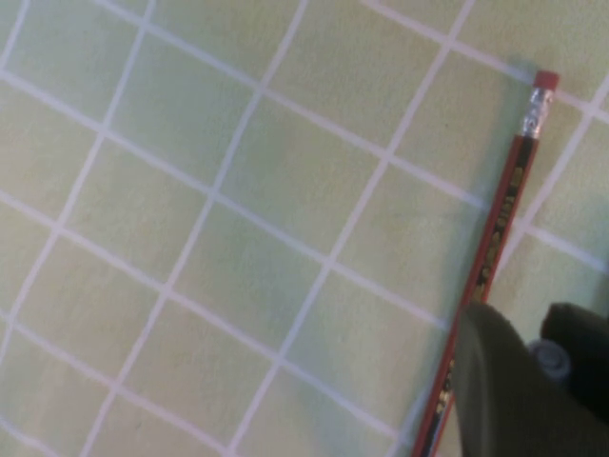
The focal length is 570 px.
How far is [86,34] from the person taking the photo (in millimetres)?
207

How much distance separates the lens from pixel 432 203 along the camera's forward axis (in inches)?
7.37

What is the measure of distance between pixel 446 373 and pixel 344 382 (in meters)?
0.034

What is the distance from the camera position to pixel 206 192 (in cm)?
20.3

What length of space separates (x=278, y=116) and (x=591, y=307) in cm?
11.7

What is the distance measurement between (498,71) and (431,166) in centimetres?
3.5

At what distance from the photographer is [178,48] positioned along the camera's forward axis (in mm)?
201

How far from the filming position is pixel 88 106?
0.209 metres

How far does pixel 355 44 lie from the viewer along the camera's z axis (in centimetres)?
18.9

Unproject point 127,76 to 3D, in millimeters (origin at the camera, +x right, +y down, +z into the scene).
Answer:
(-60, -56, 205)

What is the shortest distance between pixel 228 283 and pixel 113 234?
0.047 m

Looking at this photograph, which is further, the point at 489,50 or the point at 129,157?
the point at 129,157

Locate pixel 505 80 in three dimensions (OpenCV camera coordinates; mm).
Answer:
(65, -48, 180)

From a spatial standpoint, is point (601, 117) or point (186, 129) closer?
point (601, 117)

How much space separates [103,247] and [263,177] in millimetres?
66

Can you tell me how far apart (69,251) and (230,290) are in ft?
0.209

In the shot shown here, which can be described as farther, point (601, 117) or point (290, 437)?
point (290, 437)

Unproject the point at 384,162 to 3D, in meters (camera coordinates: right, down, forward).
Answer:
(0.029, -0.024, 0.189)

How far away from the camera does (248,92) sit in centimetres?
19.7

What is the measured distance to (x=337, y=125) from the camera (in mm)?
192

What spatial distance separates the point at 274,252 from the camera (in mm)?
199
